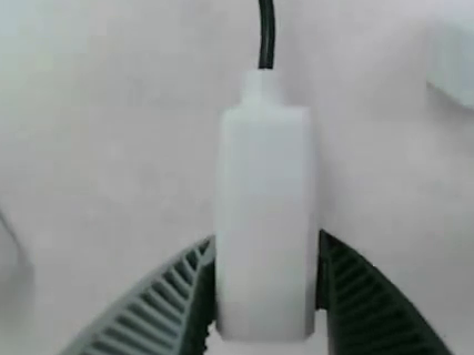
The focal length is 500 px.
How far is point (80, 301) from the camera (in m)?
0.191
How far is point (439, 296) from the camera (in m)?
0.176
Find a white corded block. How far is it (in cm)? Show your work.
Location: (268, 229)
Edges: (217, 205), (314, 205)
Size in the image = 314 − 217 = 97 px
True size ≈ 2.1 cm
Distance from the camera = focal length × true size ÷ size in the image = 500 × 2.1 ÷ 97 = 10.8 cm
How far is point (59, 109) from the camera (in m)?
0.164
